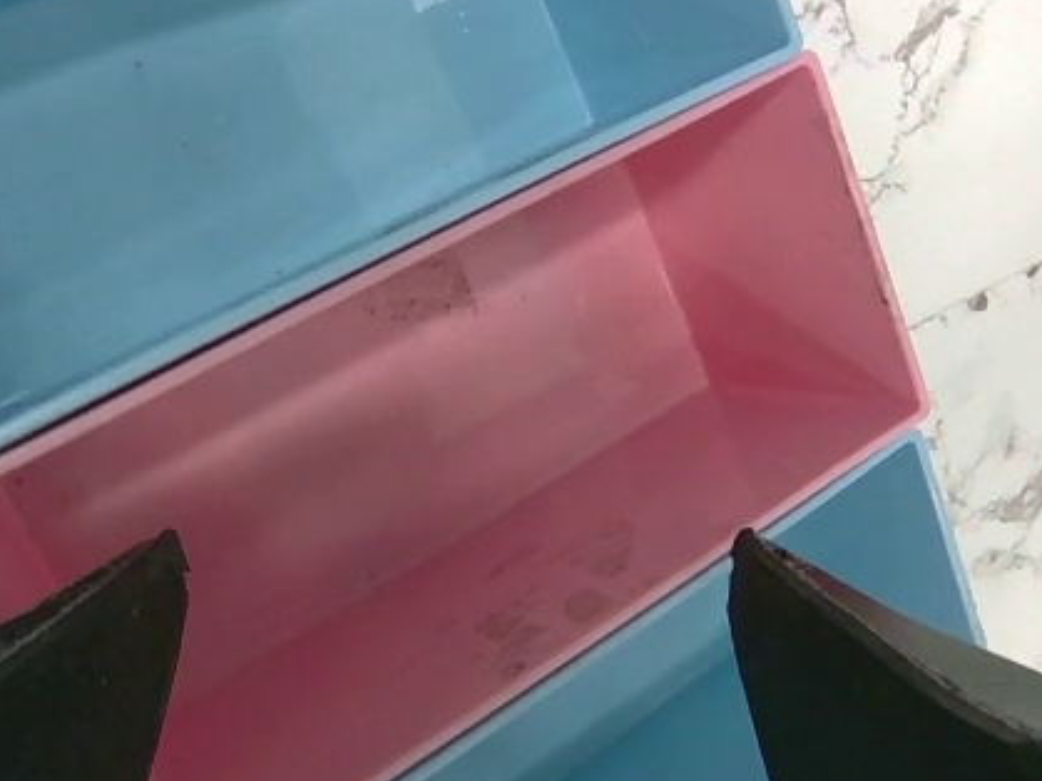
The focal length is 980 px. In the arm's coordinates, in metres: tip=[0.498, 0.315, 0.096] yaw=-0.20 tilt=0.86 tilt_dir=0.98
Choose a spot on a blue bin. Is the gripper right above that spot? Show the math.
Blue bin: at (41, 105)
Going straight down, the gripper lands at: (318, 497)
Offset right in the image ≈ -0.054 m
Offset up in the image ≈ 0.081 m
Image right, in the arm's axes = (cos(yaw), sin(yaw)) = (cos(-0.20), sin(-0.20)) = (0.980, -0.199)
Image up, in the arm's axes = (-sin(yaw), cos(yaw)) = (0.199, 0.980)
Move = offset right × image right + offset up × image up = -0.054 × (0.980, -0.199) + 0.081 × (0.199, 0.980) = (-0.037, 0.090) m
Target = tip + move = (0.498, 0.315) + (-0.037, 0.090) = (0.461, 0.405) m
Length of the move = √((-0.037)² + 0.090²) = 0.097 m
Lined up (within 0.02 m)? 0.097 ≥ 0.02, so no
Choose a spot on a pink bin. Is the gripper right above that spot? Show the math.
Pink bin: at (433, 478)
Going straight down, the gripper lands at: (318, 497)
Offset right in the image ≈ 0.027 m
Offset up in the image ≈ 0.002 m
Image right, in the arm's axes = (cos(yaw), sin(yaw)) = (cos(-0.20), sin(-0.20)) = (0.980, -0.199)
Image up, in the arm's axes = (-sin(yaw), cos(yaw)) = (0.199, 0.980)
Move = offset right × image right + offset up × image up = 0.027 × (0.980, -0.199) + 0.002 × (0.199, 0.980) = (0.027, -0.003) m
Target = tip + move = (0.498, 0.315) + (0.027, -0.003) = (0.525, 0.312) m
Length of the move = √(0.027² + (-0.003)²) = 0.027 m
Lined up (within 0.02 m)? 0.027 ≥ 0.02, so no
